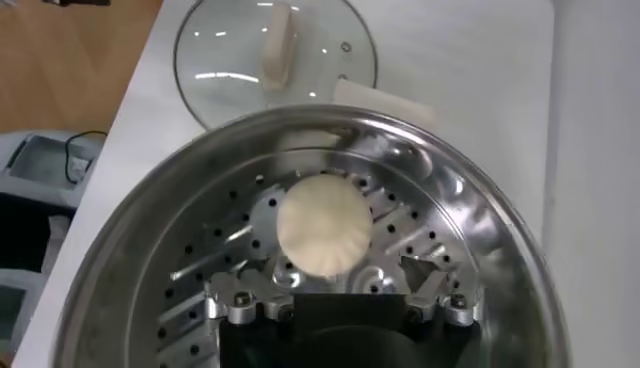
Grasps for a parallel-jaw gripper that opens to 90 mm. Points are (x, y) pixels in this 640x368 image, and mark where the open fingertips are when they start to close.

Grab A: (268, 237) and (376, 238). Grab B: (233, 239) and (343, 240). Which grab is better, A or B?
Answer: A

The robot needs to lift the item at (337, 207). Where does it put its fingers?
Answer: [[281, 190], [366, 263]]

